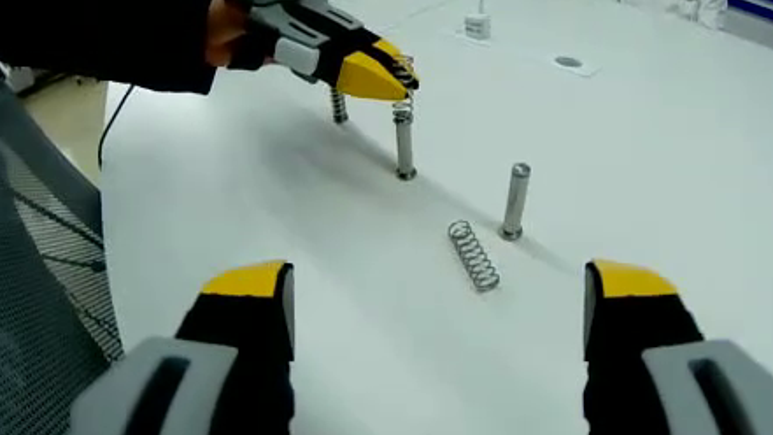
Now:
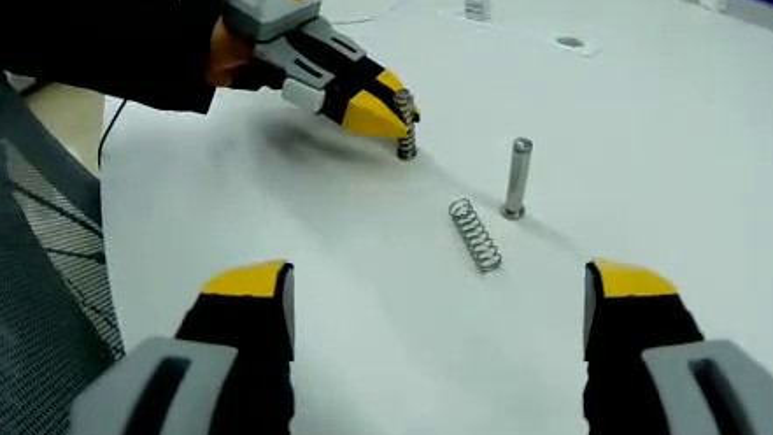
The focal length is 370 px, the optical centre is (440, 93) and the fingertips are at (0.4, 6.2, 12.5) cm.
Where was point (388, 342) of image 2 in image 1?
[386, 357]
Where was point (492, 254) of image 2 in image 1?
[490, 274]
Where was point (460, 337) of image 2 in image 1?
[458, 354]
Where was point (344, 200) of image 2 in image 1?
[344, 216]
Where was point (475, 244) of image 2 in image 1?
[474, 265]
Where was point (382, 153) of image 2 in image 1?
[383, 173]
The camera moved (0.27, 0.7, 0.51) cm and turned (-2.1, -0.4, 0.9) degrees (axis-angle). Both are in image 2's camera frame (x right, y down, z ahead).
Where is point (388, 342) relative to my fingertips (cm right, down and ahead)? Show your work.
Match in image 1: (386, 357)
Lens distortion: too large to triangulate
Estimated depth ≈ 15.4 cm
Right of the camera ≈ -2.6 cm
Down from the camera ≈ 12.5 cm
Offset = (right, down, depth) − fingertips = (-2.6, 12.5, 15.4) − (0.4, 6.2, 12.5) = (-3.0, 6.3, 2.9) cm
Between the fingers? no
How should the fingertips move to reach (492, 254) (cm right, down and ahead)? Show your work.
Match in image 1: (490, 274)
Lens distortion: too large to triangulate
Estimated depth ≈ 19.5 cm
Right of the camera ≈ 3.0 cm
Down from the camera ≈ 9.1 cm
Offset = (right, down, depth) − fingertips = (3.0, 9.1, 19.5) − (0.4, 6.2, 12.5) = (2.6, 2.9, 7.0) cm
Between the fingers? no
